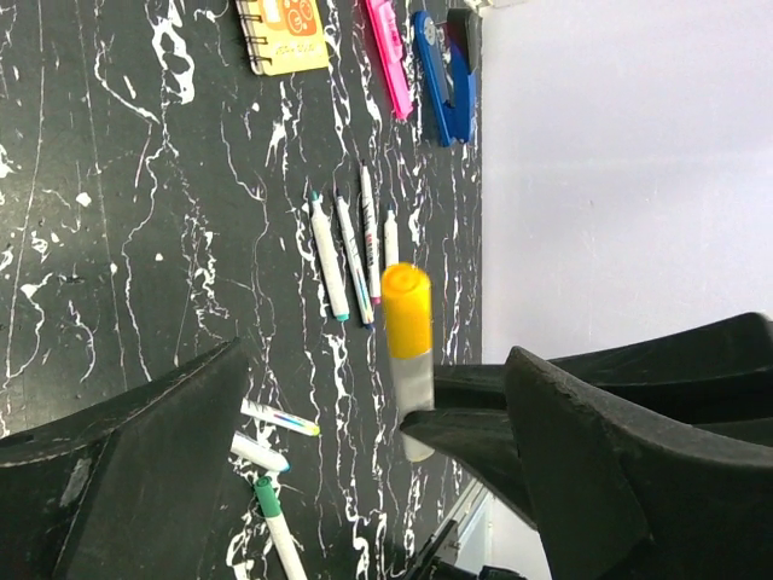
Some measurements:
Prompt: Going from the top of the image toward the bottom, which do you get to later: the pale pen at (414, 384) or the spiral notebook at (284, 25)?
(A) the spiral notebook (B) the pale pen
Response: (B)

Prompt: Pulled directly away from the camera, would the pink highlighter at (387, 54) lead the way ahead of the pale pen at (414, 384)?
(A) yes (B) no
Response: (A)

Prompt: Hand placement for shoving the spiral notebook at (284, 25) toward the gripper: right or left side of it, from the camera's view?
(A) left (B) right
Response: (A)

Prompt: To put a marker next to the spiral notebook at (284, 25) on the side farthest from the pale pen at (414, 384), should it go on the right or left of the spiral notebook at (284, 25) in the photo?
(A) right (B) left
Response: (B)

